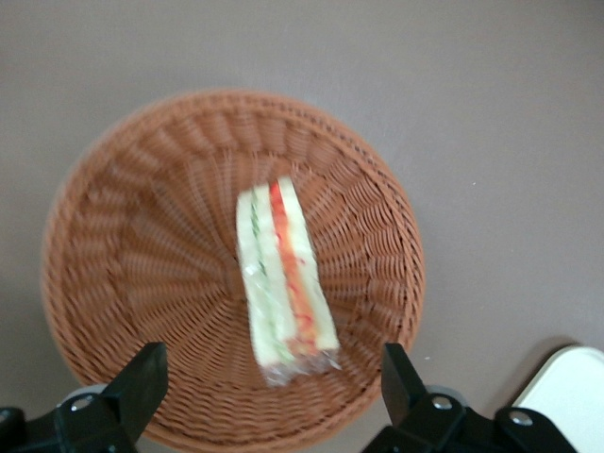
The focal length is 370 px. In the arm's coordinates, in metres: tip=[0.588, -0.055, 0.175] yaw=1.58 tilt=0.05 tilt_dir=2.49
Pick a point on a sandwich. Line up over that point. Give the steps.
Sandwich: pixel (284, 278)
Going straight down, the gripper lands at: (281, 306)
Gap right in the image ~ 0.002 m
Gap up in the image ~ 0.012 m
Image right, in the arm's axes = (cos(yaw), sin(yaw)) = (cos(1.58), sin(1.58)) = (-0.009, 1.000)
Image up, in the arm's axes = (-sin(yaw), cos(yaw)) = (-1.000, -0.009)
Move = gap right * image right + gap up * image up = 0.002 * (-0.009, 1.000) + 0.012 * (-1.000, -0.009) = (-0.012, 0.002) m
Target = tip + move = (0.588, -0.055) + (-0.012, 0.002) = (0.576, -0.053) m
Length of the move = sqrt((-0.012)**2 + 0.002**2) = 0.012 m
Lined up before moving (within 0.02 m)? 0.012 < 0.02, so yes
